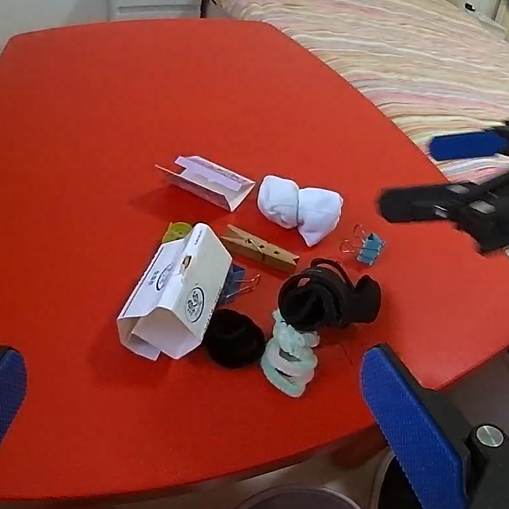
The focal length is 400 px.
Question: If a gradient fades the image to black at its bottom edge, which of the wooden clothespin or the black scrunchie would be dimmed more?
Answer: the black scrunchie

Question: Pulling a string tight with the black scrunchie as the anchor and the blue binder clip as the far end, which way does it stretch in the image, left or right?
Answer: right

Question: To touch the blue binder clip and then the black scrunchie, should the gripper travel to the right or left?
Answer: left

